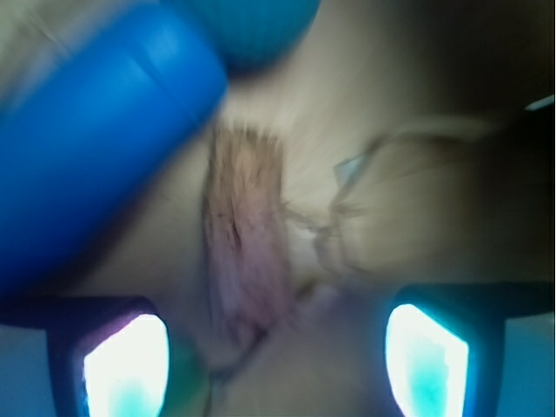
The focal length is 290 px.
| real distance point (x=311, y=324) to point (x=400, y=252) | 4.2 centimeters |
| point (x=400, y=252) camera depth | 10.3 centimeters |
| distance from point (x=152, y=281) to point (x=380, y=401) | 9.1 centimeters |
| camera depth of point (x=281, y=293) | 9.2 centimeters |
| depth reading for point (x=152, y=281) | 8.5 centimeters |
